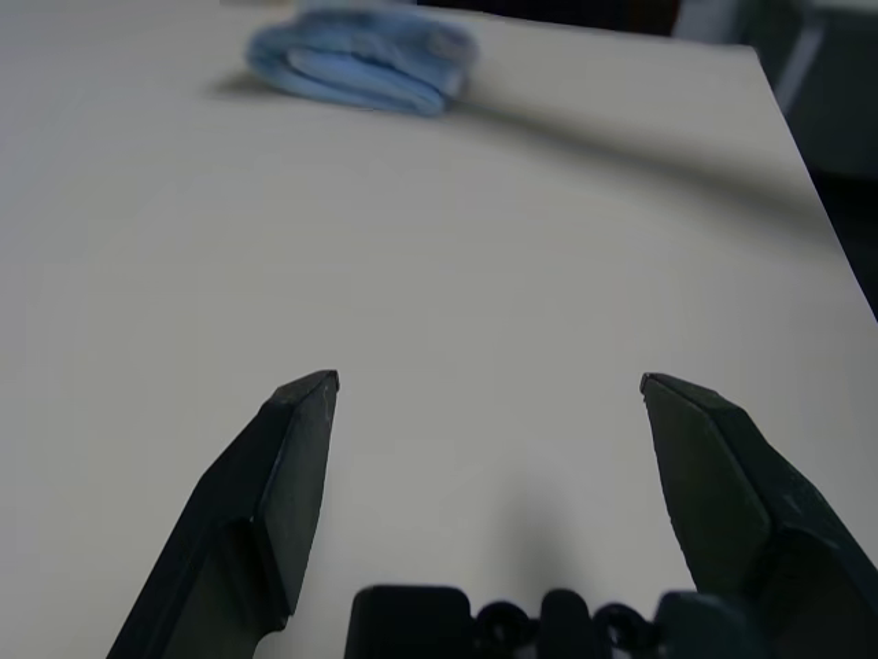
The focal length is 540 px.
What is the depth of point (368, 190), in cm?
35.8
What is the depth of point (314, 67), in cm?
46.9
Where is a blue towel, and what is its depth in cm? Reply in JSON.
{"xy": [398, 61], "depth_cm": 46.0}
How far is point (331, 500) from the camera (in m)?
0.190
